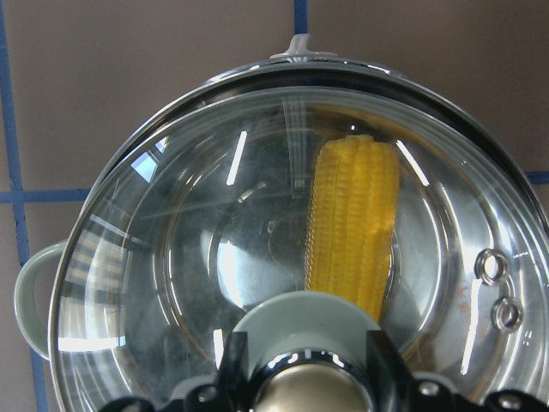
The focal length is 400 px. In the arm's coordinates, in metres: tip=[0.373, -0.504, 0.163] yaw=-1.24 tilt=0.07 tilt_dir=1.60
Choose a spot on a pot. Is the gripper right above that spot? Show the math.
Pot: pixel (187, 235)
Going straight down, the gripper lands at: (306, 352)
Error right in the image ≈ -0.077 m
Error up in the image ≈ 0.033 m
Image right, in the arm's axes = (cos(yaw), sin(yaw)) = (cos(-1.24), sin(-1.24)) = (0.325, -0.946)
Image up, in the arm's axes = (-sin(yaw), cos(yaw)) = (0.946, 0.325)
Move = error right * image right + error up * image up = -0.077 * (0.325, -0.946) + 0.033 * (0.946, 0.325) = (0.006, 0.084) m
Target = tip + move = (0.373, -0.504) + (0.006, 0.084) = (0.379, -0.420) m
Distance to move = sqrt(0.006^2 + 0.084^2) = 0.084 m
Lined up (within 0.02 m)? 0.084 >= 0.02, so no
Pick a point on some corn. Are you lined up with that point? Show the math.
Corn: pixel (355, 186)
Going straight down, the gripper lands at: (306, 352)
Error right in the image ≈ 0.028 m
Error up in the image ≈ 0.064 m
Image right, in the arm's axes = (cos(yaw), sin(yaw)) = (cos(-1.24), sin(-1.24)) = (0.325, -0.946)
Image up, in the arm's axes = (-sin(yaw), cos(yaw)) = (0.946, 0.325)
Move = error right * image right + error up * image up = 0.028 * (0.325, -0.946) + 0.064 * (0.946, 0.325) = (0.070, -0.006) m
Target = tip + move = (0.373, -0.504) + (0.070, -0.006) = (0.443, -0.510) m
Distance to move = sqrt(0.070^2 + (-0.006)^2) = 0.070 m
Lined up (within 0.02 m)? 0.070 >= 0.02, so no
